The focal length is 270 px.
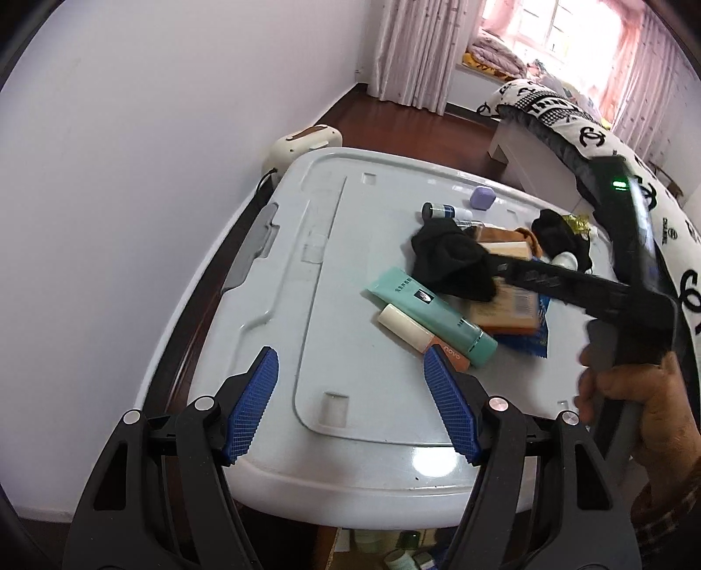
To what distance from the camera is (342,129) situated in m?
1.349

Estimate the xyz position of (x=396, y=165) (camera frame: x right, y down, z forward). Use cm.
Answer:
(6.8, -18.6, 38.7)

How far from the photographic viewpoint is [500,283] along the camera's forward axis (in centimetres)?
23.2

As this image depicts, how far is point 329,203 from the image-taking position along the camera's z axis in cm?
31.8

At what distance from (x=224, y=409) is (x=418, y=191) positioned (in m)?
0.355

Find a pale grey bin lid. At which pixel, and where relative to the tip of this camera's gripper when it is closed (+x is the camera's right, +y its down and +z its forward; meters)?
(341,262), offset (-0.010, -0.056, 0.135)

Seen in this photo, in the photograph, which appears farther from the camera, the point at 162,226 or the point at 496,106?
the point at 496,106

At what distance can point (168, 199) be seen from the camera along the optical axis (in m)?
0.401

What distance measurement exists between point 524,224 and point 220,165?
0.634m

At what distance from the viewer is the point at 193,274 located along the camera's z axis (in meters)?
0.548

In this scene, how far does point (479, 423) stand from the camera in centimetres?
6.8

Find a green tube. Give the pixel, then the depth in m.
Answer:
[433,315], 0.219 m

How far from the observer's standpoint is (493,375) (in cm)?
21.3

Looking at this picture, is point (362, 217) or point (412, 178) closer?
point (362, 217)

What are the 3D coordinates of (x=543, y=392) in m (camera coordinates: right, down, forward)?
(0.192, 0.108, 0.204)

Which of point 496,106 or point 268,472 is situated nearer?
point 268,472

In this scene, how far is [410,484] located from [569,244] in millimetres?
361

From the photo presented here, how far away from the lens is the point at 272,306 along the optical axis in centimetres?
22.3

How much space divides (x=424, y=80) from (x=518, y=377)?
2.043 meters
